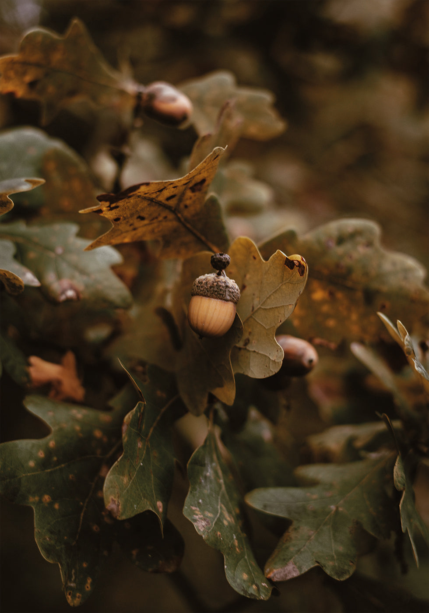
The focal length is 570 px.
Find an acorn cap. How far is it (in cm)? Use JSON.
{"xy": [216, 287], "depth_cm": 19.0}
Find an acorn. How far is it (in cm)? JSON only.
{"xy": [213, 300], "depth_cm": 18.8}
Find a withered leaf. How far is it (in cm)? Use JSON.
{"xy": [167, 213], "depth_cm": 20.6}
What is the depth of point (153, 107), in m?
0.259
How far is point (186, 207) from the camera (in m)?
0.208
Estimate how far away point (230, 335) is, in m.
0.195
